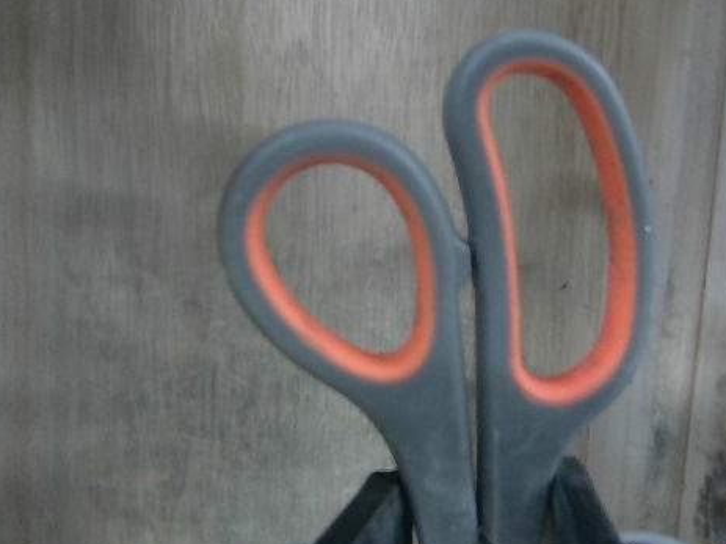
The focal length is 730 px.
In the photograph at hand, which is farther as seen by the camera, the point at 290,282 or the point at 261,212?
the point at 290,282

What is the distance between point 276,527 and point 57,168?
0.11m

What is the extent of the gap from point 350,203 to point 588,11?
0.269ft

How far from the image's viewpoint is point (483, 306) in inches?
5.26

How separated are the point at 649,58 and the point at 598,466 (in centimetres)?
11.4

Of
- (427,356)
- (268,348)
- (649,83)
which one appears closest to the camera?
(427,356)

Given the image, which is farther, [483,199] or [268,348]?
[268,348]

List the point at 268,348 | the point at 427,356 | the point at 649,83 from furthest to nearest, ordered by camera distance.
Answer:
1. the point at 268,348
2. the point at 649,83
3. the point at 427,356

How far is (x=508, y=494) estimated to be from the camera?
136 millimetres

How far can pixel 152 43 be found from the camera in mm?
182

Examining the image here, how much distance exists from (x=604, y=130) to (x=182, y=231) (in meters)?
0.11

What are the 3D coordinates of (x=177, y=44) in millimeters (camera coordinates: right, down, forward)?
(-46, -57, 182)

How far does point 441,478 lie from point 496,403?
1.7 centimetres

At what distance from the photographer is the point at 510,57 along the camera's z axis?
132 millimetres

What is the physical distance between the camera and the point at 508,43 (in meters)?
0.13

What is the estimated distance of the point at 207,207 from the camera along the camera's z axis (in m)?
0.19

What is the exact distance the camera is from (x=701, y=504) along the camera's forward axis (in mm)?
171

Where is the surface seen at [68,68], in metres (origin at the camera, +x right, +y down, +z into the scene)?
(-0.072, -0.050, 0.181)

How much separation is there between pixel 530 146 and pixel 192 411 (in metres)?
0.12

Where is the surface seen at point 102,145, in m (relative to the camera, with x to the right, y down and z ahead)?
(-0.065, -0.032, 0.186)

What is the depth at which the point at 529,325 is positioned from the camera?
205 millimetres

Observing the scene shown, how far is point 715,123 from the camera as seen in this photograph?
0.16 metres

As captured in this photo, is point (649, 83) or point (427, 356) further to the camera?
point (649, 83)
